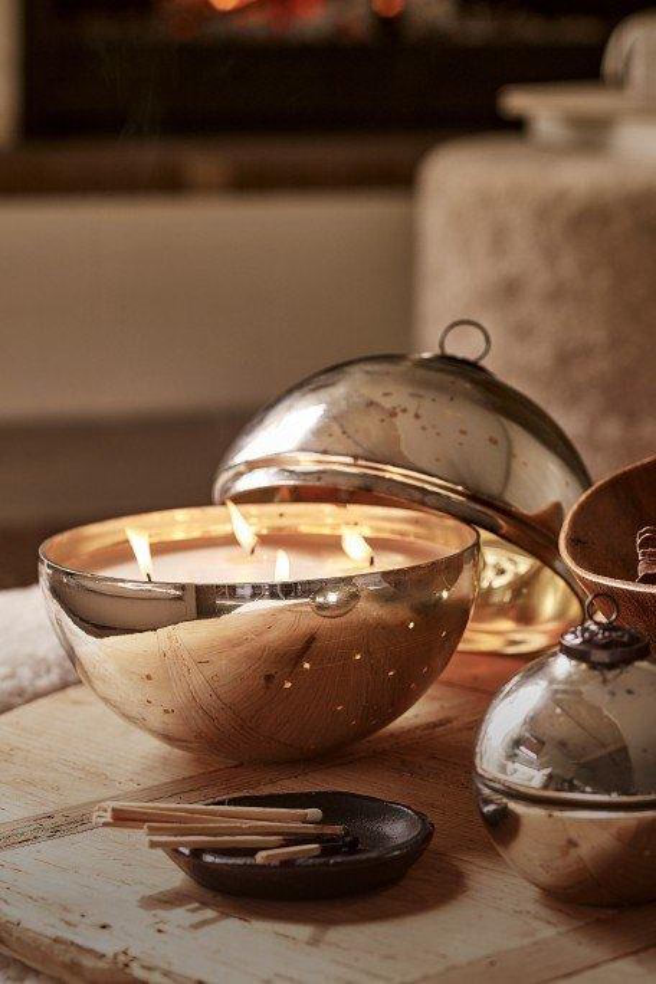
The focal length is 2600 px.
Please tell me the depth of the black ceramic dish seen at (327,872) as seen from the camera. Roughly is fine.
107 centimetres.
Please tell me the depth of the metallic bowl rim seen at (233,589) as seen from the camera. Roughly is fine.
118 centimetres.
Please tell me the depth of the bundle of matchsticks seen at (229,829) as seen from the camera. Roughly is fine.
109 centimetres.
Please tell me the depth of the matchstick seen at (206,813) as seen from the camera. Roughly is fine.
111 centimetres.
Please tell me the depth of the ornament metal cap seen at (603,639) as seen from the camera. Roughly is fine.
107 centimetres.
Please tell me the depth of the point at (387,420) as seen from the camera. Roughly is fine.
132 centimetres.
